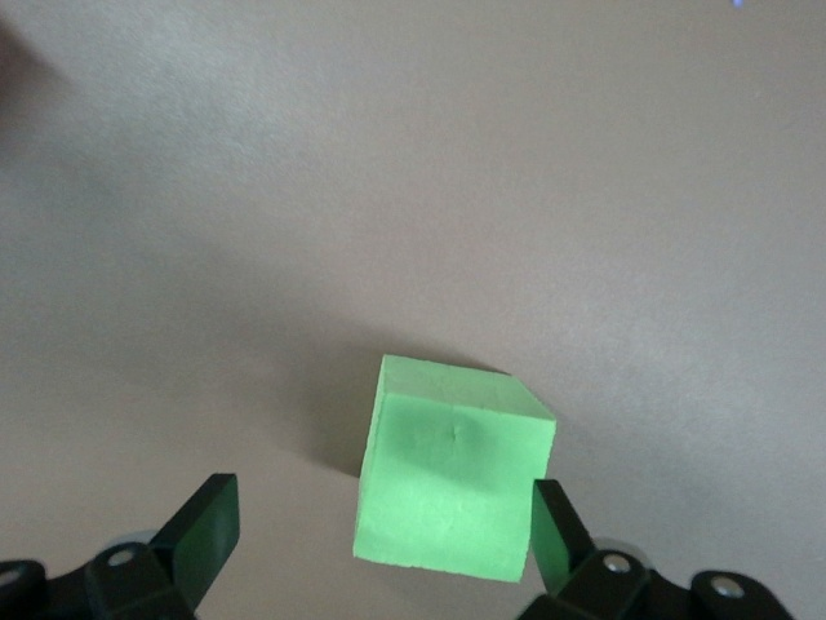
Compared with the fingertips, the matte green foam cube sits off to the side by 2.5cm to the right.
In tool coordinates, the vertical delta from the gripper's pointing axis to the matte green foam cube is 2.1cm up.
